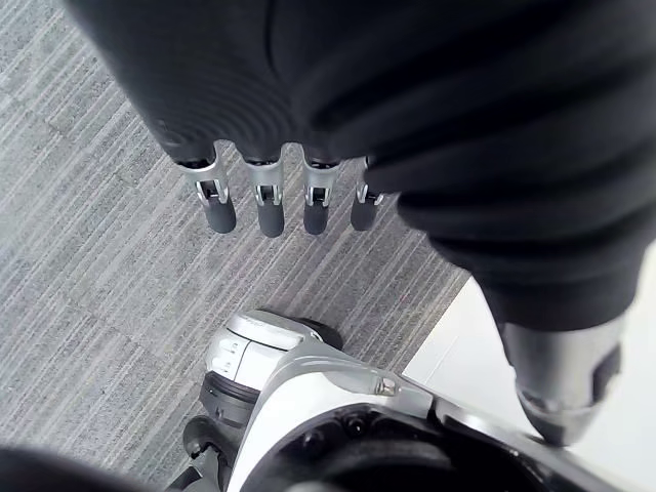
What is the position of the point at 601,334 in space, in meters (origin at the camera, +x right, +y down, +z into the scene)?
(0.070, 0.021, 0.082)

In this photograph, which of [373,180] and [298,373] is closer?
[373,180]

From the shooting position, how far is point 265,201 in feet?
0.63

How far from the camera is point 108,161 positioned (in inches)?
21.49

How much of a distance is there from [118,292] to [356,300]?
1.408 ft

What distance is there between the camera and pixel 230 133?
9.0 cm

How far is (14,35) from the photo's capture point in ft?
1.72

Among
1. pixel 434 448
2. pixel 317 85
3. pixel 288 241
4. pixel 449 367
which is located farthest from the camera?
pixel 288 241

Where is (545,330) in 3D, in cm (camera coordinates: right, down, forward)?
(5.7, 2.1, 8.5)

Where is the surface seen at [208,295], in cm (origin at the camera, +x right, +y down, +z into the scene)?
(-23.6, 7.4, 56.7)

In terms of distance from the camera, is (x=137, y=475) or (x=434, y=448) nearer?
(x=434, y=448)

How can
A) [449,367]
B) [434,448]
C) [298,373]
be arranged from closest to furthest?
[434,448], [298,373], [449,367]

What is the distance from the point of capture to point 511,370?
41.0 cm

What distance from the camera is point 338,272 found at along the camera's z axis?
0.59 metres

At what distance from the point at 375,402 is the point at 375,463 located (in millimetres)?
26

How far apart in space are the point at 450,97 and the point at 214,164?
0.11m

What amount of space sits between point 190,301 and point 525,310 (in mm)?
581

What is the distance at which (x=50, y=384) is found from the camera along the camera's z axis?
0.57 metres

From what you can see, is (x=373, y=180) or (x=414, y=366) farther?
(x=414, y=366)

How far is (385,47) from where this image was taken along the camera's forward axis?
2.03 inches

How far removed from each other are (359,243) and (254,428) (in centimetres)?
46.5

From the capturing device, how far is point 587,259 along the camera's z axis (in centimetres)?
6.7

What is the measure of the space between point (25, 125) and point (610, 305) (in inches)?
31.20
